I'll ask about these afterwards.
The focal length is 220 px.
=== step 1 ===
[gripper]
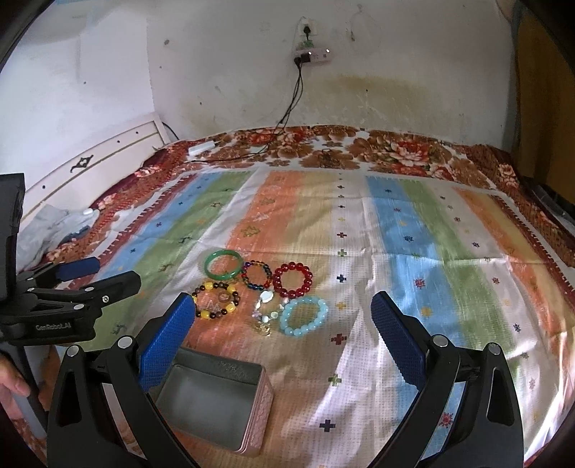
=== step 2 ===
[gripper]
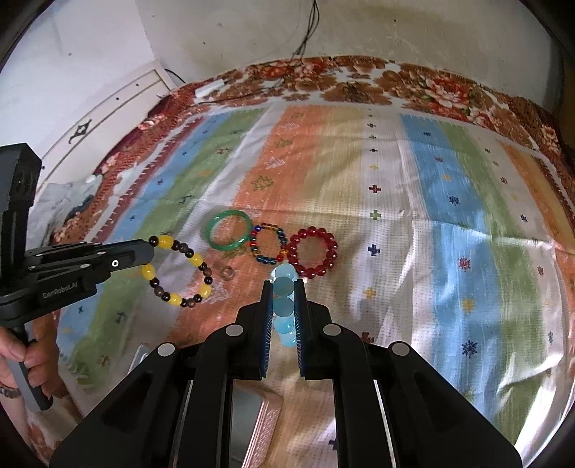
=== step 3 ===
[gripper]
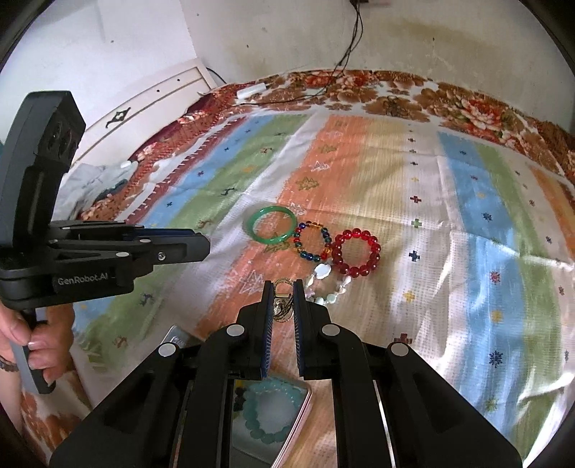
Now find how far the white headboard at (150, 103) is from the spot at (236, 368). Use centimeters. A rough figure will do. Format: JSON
{"estimate_cm": 117}
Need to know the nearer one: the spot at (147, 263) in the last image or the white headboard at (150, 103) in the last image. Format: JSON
{"estimate": "spot at (147, 263) in the last image"}
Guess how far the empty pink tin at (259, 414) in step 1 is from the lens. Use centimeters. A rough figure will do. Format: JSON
{"estimate_cm": 15}
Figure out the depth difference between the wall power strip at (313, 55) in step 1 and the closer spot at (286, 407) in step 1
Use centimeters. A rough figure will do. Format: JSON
{"estimate_cm": 55}
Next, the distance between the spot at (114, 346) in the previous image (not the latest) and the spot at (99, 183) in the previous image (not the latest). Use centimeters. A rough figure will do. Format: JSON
{"estimate_cm": 59}
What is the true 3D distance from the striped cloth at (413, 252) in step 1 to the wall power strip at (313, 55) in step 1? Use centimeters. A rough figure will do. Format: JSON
{"estimate_cm": 92}
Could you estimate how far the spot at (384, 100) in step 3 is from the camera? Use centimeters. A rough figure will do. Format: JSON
{"estimate_cm": 61}
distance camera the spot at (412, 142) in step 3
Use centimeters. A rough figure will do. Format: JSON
{"estimate_cm": 43}
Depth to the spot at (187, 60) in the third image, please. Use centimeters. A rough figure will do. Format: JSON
{"estimate_cm": 86}
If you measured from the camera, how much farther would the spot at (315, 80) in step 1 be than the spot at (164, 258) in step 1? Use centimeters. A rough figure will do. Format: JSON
{"estimate_cm": 42}
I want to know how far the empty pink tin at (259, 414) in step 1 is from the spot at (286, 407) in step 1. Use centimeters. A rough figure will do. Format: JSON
{"estimate_cm": 5}
